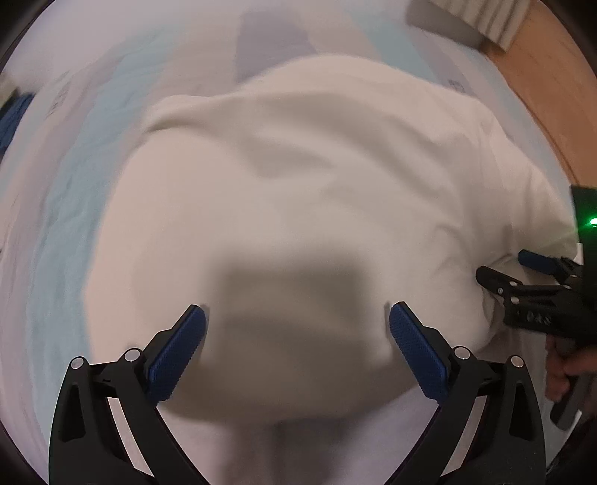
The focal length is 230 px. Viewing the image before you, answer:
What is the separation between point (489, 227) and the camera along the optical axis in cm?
14.1

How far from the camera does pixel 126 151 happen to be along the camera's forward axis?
0.19 m

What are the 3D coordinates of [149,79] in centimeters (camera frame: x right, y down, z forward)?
(-30.7, -34.8, 30.2)

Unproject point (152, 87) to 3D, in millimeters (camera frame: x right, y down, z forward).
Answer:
(-280, -310, 293)

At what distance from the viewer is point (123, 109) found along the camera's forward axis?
273 mm

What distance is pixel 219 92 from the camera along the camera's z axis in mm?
287

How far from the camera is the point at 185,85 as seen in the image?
293 millimetres

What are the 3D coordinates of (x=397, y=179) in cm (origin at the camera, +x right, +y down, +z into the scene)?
(7.2, -4.9, 14.9)

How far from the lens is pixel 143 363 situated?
6.2 cm

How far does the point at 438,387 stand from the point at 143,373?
0.347ft

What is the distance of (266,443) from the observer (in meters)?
0.11

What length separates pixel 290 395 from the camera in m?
0.12

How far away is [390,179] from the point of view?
0.15 m
